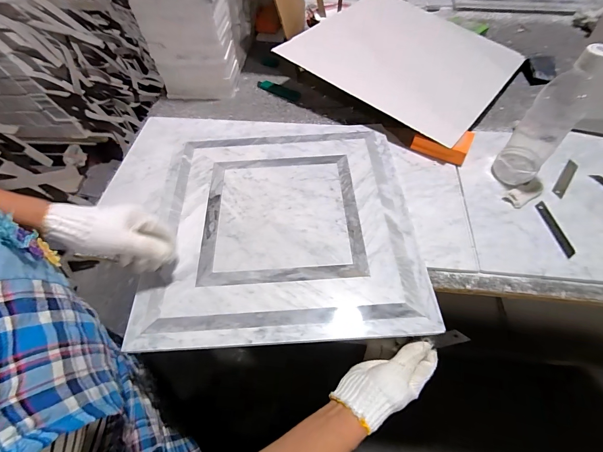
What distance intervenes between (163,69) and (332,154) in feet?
1.404

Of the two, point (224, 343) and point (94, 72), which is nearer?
point (224, 343)

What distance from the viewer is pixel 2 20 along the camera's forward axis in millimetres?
1248

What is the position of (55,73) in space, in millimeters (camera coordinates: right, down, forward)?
(-1125, -698, 1414)

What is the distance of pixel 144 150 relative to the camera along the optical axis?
1.971 ft

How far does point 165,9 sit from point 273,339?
1.983 ft

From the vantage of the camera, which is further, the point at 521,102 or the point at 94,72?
the point at 94,72

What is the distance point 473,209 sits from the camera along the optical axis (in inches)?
19.89

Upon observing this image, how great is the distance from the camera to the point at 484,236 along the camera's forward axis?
18.75 inches

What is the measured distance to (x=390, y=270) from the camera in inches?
17.18

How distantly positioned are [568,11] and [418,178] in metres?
0.881

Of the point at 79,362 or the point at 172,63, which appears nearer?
the point at 79,362

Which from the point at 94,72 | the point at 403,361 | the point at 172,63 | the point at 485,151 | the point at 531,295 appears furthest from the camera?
the point at 94,72

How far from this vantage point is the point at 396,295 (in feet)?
1.354

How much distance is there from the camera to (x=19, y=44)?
1.305 meters

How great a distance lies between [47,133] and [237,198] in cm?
166.3

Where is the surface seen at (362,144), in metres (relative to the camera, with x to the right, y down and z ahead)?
(0.115, -0.155, 0.583)

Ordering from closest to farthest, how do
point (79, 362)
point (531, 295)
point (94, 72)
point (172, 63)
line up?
point (79, 362) < point (531, 295) < point (172, 63) < point (94, 72)

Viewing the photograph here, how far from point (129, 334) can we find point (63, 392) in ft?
0.711

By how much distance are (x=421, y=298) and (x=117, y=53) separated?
2.055m

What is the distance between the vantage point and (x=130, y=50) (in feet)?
5.822

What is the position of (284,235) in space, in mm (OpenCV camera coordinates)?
(-26, 14, 471)

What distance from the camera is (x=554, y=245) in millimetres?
466
